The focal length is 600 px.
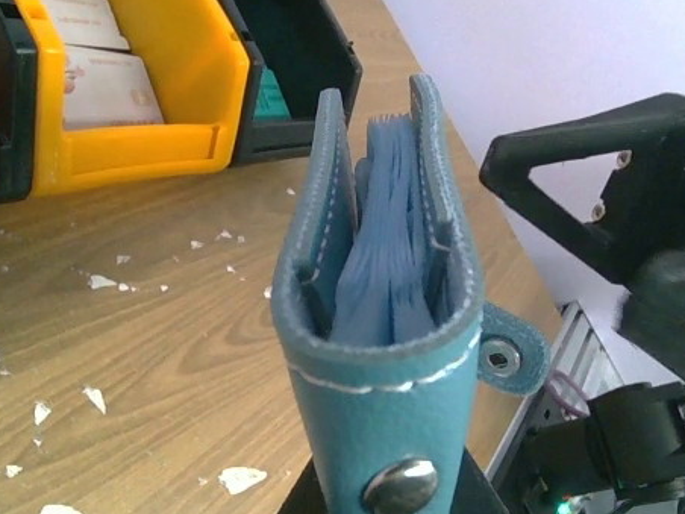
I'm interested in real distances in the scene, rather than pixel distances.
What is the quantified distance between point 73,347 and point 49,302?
0.024m

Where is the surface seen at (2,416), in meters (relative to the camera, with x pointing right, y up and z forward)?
(-0.139, -0.065, 0.253)

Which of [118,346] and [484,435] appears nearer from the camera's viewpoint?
[118,346]

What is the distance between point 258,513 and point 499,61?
0.598 m

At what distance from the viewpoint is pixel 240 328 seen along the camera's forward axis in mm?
360

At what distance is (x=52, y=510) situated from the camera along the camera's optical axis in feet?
0.827

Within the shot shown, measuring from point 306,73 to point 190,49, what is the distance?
4.81 inches

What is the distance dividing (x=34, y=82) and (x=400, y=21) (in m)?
0.606

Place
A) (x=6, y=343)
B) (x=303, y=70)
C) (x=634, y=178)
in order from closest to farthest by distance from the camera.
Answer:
(x=634, y=178) < (x=6, y=343) < (x=303, y=70)

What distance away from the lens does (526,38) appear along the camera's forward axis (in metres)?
0.695

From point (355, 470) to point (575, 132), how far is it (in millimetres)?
149

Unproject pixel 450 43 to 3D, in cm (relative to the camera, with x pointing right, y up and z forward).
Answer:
(13.8, 27.1, 74.2)

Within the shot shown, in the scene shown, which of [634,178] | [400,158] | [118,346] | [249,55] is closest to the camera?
[400,158]

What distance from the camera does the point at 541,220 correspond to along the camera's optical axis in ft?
0.612

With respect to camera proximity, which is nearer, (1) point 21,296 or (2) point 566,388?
(1) point 21,296

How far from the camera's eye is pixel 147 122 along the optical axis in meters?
0.357

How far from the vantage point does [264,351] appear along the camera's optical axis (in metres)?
0.366

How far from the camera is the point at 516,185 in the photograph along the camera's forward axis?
0.177 m

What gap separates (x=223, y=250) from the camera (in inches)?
14.81

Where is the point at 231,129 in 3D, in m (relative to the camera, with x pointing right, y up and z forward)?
(-0.064, 0.074, 0.352)

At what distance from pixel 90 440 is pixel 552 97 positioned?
0.625m

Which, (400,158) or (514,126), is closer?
(400,158)

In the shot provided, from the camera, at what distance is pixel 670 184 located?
19.1 centimetres
